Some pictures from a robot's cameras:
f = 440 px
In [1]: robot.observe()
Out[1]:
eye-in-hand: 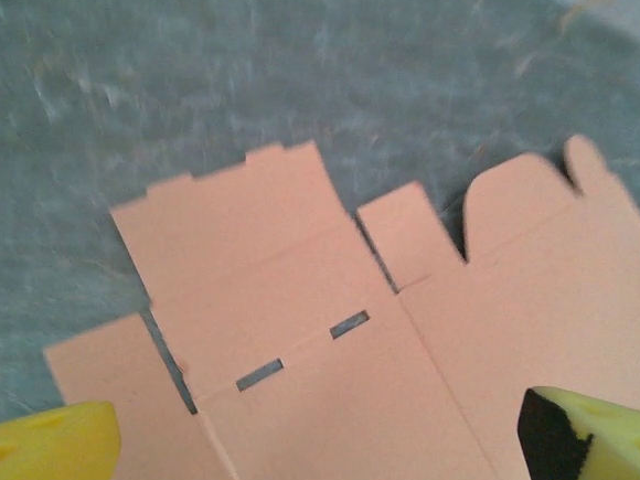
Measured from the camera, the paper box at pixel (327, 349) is 18.7 centimeters away.
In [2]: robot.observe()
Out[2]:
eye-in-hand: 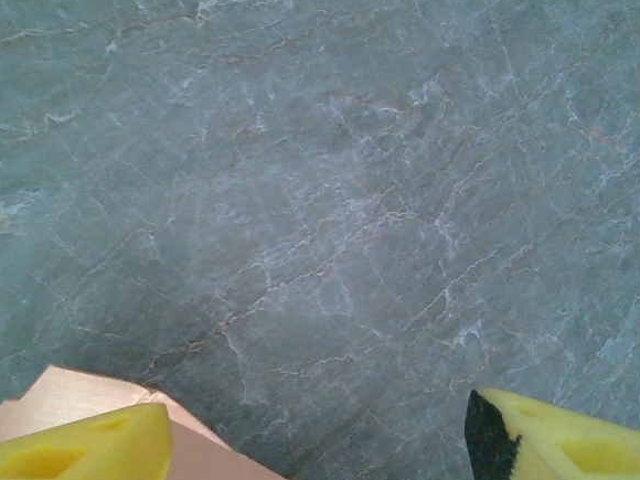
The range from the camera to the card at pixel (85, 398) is 14.4 centimeters.
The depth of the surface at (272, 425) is 23.1 centimeters.
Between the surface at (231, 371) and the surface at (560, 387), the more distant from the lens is the surface at (560, 387).
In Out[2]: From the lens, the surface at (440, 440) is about 26.8 centimeters away.
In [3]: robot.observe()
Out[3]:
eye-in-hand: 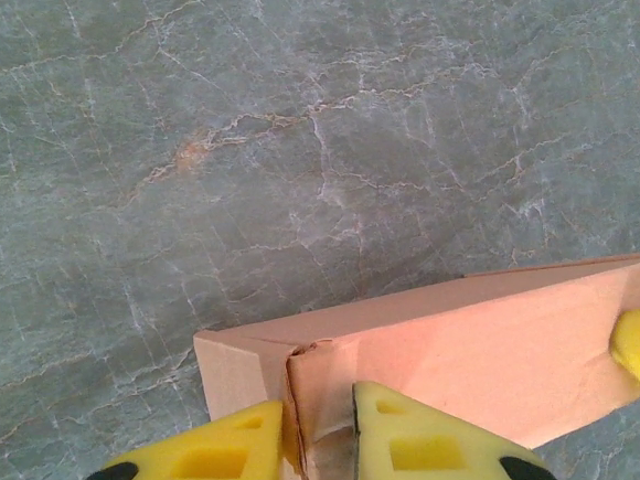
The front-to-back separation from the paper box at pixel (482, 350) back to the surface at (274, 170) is 8.8 centimeters.
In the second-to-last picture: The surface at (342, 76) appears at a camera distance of 25.8 centimeters.
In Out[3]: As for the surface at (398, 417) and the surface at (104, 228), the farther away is the surface at (104, 228).
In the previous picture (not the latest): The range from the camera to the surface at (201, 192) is 22.5 centimeters.
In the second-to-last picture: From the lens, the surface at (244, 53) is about 23.8 centimeters away.
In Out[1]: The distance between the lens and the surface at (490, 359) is 21.1 centimeters.
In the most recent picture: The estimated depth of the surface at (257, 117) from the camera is 19.6 centimeters.
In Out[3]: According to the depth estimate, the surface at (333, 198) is 21.0 centimeters from the camera.
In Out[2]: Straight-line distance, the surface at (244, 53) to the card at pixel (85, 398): 18.6 centimeters.
